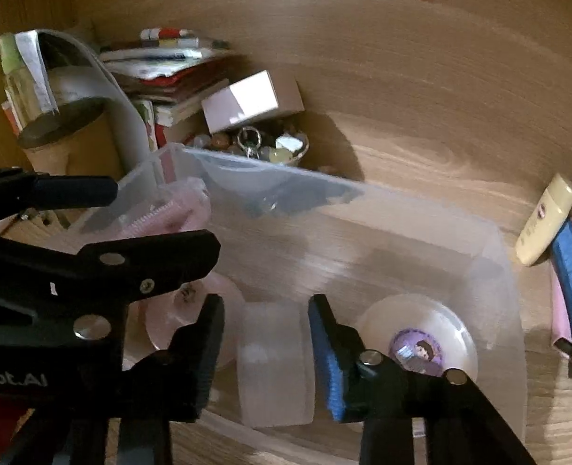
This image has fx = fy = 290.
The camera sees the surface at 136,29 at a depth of 263 millimeters.
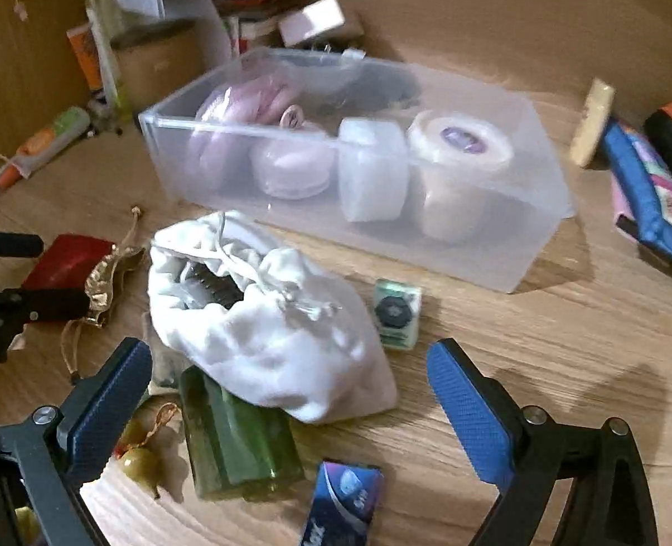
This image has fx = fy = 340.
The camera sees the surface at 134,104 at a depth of 276 millimeters.
